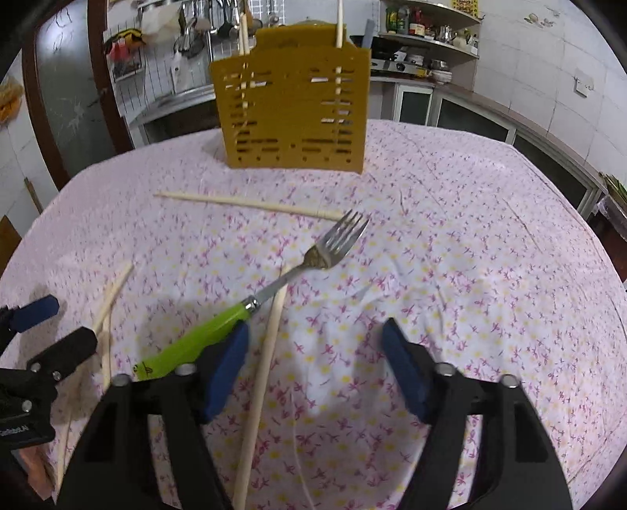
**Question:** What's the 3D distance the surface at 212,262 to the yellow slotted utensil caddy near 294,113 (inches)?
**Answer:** Looks like 6.1 in.

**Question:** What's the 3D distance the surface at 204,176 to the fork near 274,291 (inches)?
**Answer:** Looks like 7.0 in.

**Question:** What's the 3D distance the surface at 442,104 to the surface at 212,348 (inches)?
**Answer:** Looks like 60.6 in.

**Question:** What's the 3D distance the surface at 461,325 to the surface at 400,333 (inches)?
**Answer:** Looks like 2.1 in.

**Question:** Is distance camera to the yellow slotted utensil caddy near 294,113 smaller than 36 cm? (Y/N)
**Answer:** Y

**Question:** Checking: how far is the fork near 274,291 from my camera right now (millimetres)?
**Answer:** Somewhere near 143 mm.

